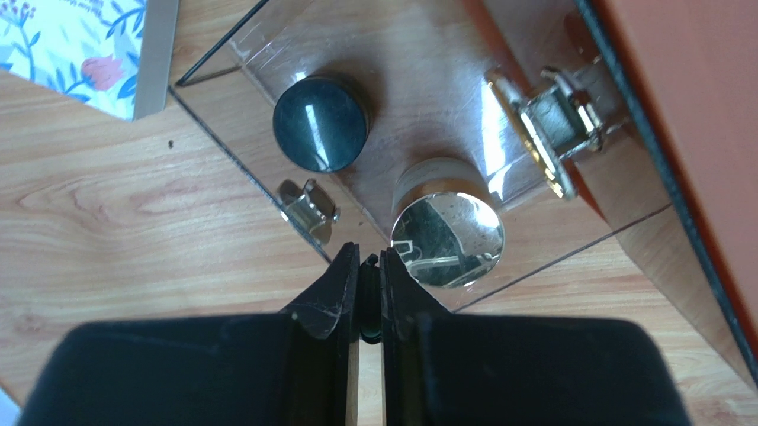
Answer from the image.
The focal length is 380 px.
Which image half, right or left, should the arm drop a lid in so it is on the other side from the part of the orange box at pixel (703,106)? left
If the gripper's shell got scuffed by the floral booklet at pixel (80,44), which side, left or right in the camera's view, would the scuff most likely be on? left
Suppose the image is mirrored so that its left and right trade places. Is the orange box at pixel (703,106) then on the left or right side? left
